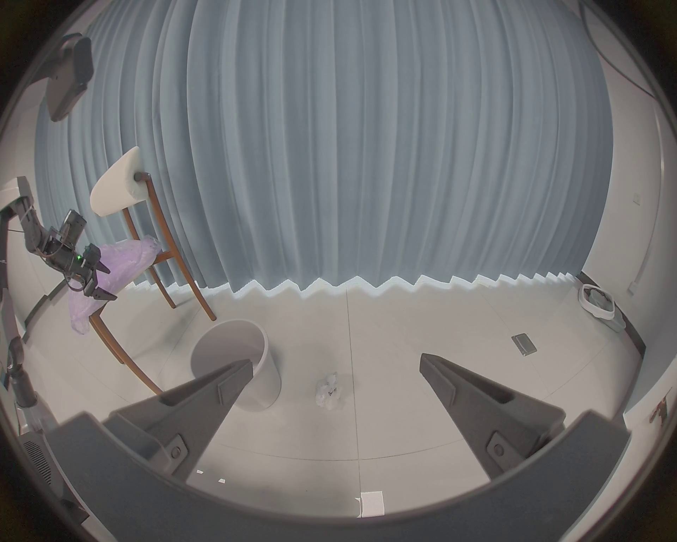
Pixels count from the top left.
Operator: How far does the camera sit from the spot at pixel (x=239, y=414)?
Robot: 44.8 centimetres
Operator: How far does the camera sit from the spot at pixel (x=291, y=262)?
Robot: 89.8 centimetres
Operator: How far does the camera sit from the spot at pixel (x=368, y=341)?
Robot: 69.8 centimetres
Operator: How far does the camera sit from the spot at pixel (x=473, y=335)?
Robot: 66.5 centimetres
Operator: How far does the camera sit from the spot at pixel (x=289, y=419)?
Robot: 45.4 centimetres
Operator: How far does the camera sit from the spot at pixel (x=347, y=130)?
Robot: 59.1 centimetres
